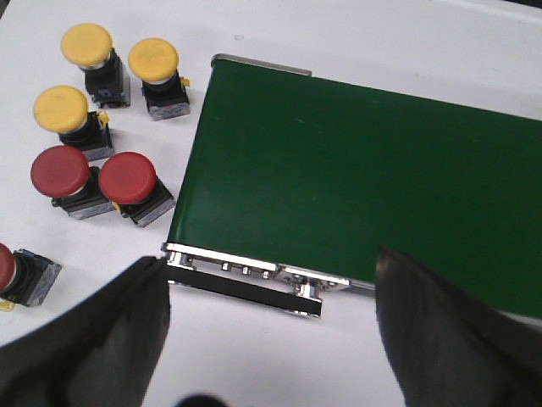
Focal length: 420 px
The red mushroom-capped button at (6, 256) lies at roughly 0.271 metres from the camera.
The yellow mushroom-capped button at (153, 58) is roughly 0.037 metres across.
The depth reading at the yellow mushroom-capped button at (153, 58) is 0.322 metres.
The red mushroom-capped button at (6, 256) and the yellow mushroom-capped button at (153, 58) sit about 0.172 metres from each other.
